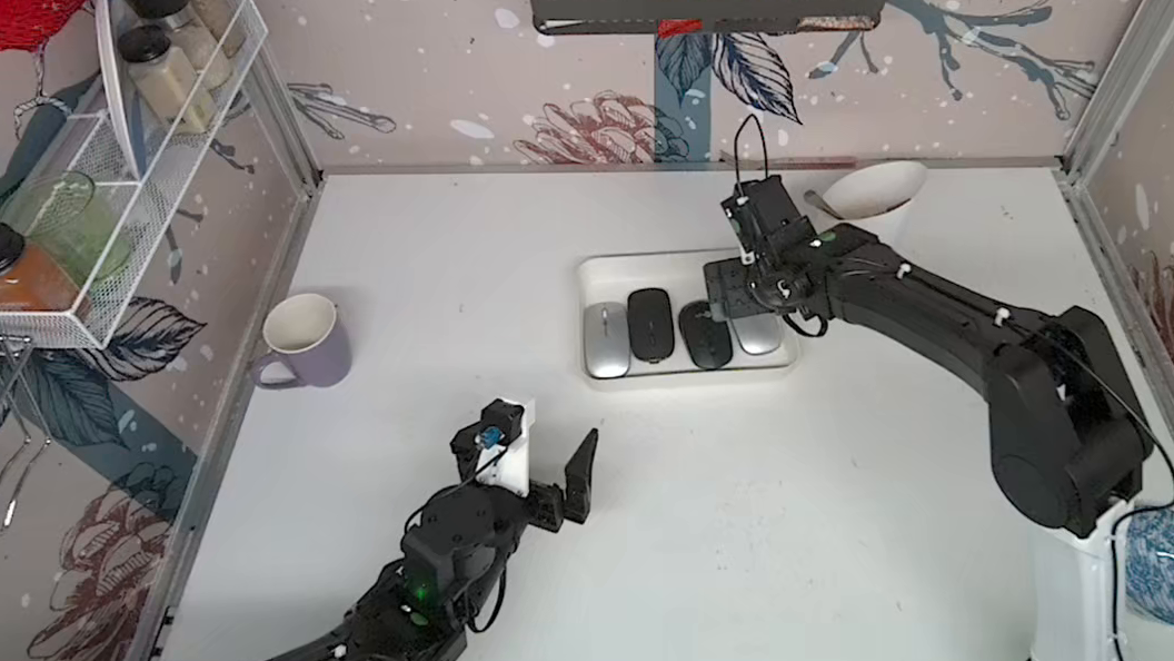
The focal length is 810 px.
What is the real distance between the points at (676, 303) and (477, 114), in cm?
42.5
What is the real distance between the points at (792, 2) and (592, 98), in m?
0.384
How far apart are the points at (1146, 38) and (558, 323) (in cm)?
86.7
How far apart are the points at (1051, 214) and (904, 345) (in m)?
0.673
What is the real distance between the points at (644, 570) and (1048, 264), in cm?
68.7
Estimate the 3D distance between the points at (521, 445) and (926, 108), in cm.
82.5
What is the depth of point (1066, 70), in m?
1.185
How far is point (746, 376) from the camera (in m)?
0.992
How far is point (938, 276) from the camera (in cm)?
64.2
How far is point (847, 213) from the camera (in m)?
1.061
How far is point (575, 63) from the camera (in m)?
1.152
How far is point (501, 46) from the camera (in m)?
1.120
